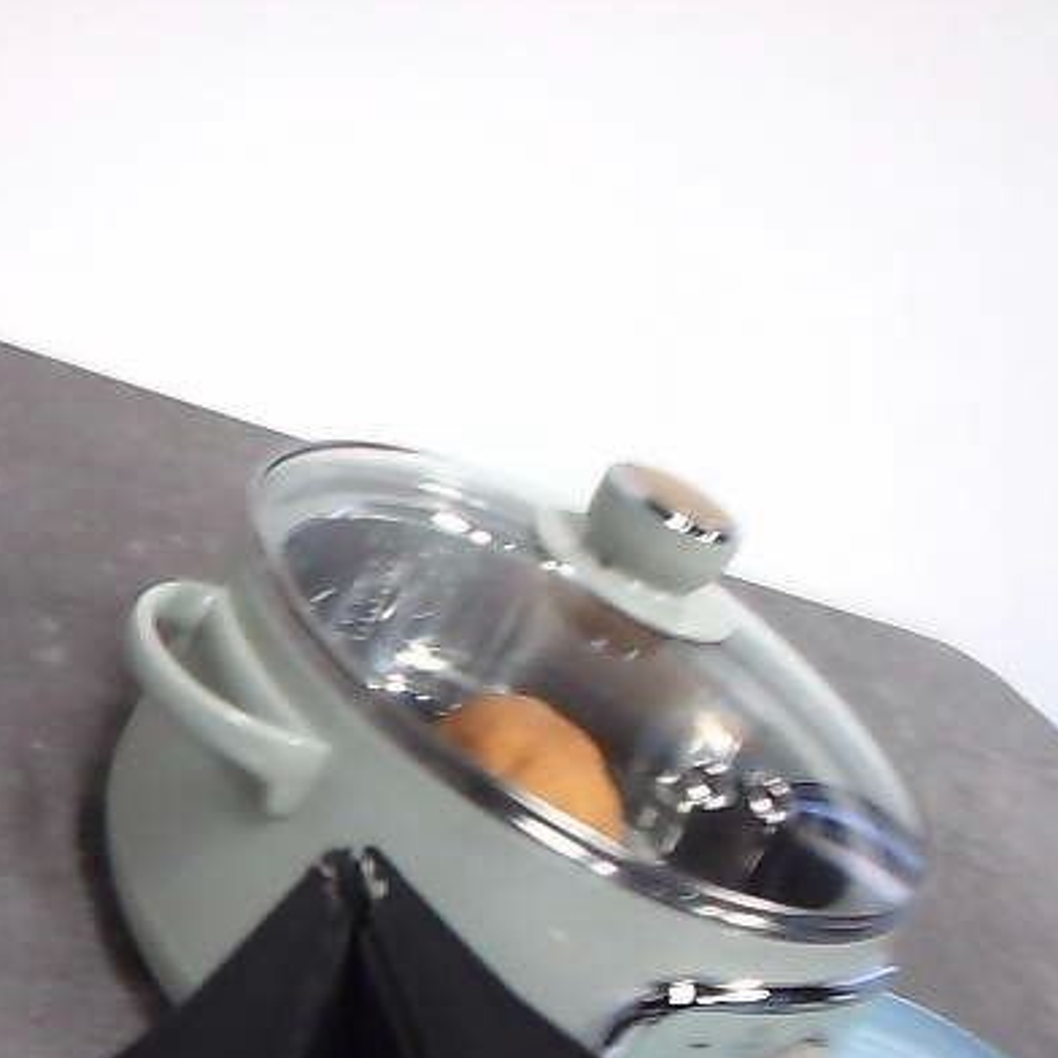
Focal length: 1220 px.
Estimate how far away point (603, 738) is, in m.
0.458
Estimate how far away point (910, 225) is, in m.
0.904
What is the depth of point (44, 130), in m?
0.724
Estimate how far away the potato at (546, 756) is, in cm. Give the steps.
True span ≈ 6.3 cm
Endpoints: (464, 703), (621, 804)
Span in the image = √((621 - 464)² + (804 - 703)²) = 187 px
Distance from the camera = focal length × true span / span in the image = 1220 × 6.3 / 187 = 41.1 cm
